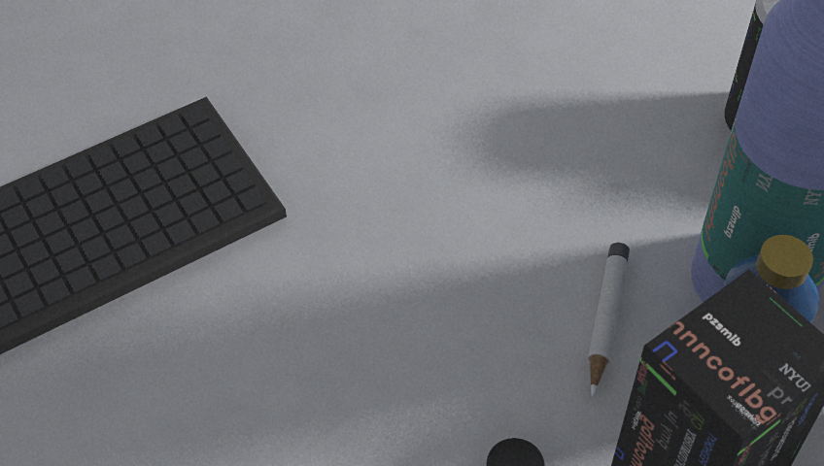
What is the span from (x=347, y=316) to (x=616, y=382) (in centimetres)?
18.9

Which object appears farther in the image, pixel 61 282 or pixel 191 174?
pixel 191 174

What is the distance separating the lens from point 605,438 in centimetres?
79.5

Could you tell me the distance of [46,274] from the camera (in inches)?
33.66

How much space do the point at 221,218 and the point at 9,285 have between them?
0.15 meters

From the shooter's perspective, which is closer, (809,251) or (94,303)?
(809,251)

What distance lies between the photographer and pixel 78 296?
0.85 m

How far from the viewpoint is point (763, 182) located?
0.73 meters

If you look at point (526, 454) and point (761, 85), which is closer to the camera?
point (761, 85)

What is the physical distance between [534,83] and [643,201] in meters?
0.14

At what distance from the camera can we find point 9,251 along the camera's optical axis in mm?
867

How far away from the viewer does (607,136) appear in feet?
3.11

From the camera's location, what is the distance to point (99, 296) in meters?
0.85

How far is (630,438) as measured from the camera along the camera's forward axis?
0.65 meters

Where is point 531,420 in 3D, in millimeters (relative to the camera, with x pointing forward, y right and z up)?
(803, 78, -123)

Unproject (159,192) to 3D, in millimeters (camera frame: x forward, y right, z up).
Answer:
(897, -184, 29)

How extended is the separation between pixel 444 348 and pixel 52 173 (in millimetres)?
320

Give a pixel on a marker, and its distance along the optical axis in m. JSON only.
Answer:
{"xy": [607, 312], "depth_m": 0.835}
